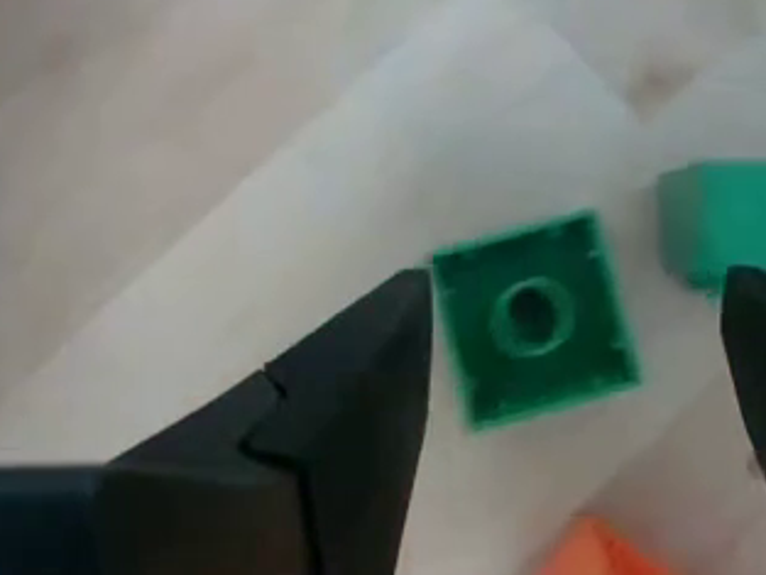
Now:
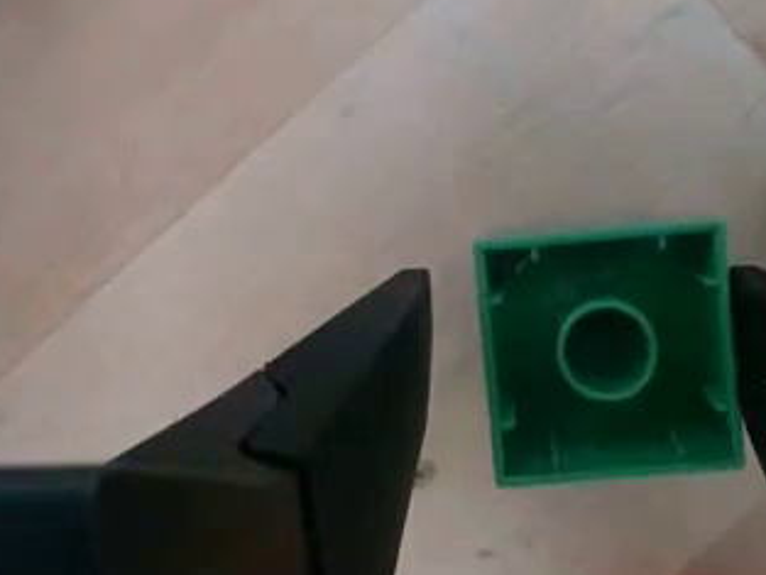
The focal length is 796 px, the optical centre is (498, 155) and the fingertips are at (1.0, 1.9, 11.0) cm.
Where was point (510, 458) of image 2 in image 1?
[476, 412]
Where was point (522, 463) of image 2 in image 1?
[482, 414]
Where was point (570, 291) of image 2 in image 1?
[502, 276]
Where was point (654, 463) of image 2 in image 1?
[572, 404]
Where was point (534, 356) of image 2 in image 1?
[475, 329]
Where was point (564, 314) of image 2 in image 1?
[498, 294]
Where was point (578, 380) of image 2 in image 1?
[509, 345]
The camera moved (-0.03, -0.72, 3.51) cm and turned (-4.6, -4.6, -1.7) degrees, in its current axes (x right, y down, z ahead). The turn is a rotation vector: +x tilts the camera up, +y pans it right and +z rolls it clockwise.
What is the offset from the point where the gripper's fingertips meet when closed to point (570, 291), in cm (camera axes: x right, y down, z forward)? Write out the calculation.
Same point in image 1: (502, 276)
Lens distortion: small
Without the rotation = (502, 276) rotated by (4.6, 4.6, 1.7) degrees = (563, 213)
Disparity in y = 213 - 291 = -78 px
Pixels from centre = 213 - 155 = 58 px
Depth = (focal length * move down - pixels from centre * move ahead) / disparity = (796 * (-0.72) - 58 * 3.51) / (-78) = (-573.12 - 203.58) / (-78) = -776.7 / (-78) = 10.0 cm
Right of the camera = (x - centre x) * depth / focal length = (570 - 498) * 10.0 / 796 = 0.9 cm
Down from the camera = (y - centre y) * depth / focal length = (291 - 155) * 10.0 / 796 = 1.7 cm
From the fingertips = (right, down, depth) - fingertips = (0.9, 1.7, 10.0) - (1.0, 1.9, 11.0) = (-0.1, -0.2, -1.0) cm
Between the fingers? yes
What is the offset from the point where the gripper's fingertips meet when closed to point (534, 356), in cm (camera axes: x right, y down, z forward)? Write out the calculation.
Same point in image 1: (475, 329)
Lens distortion: small
Without the rotation = (475, 329) rotated by (4.6, 4.6, 1.7) degrees = (535, 263)
Disparity in y = 263 - 356 = -93 px
Pixels from centre = 263 - 155 = 108 px
Depth = (focal length * move down - pixels from centre * move ahead) / disparity = (796 * (-0.72) - 108 * 3.51) / (-93) = (-573.12 - 379.08) / (-93) = -952.2 / (-93) = 10.2 cm
Right of the camera = (x - centre x) * depth / focal length = (534 - 498) * 10.2 / 796 = 0.5 cm
Down from the camera = (y - centre y) * depth / focal length = (356 - 155) * 10.2 / 796 = 2.6 cm
From the fingertips = (right, down, depth) - fingertips = (0.5, 2.6, 10.2) - (1.0, 1.9, 11.0) = (-0.5, 0.7, -0.8) cm
Between the fingers? yes
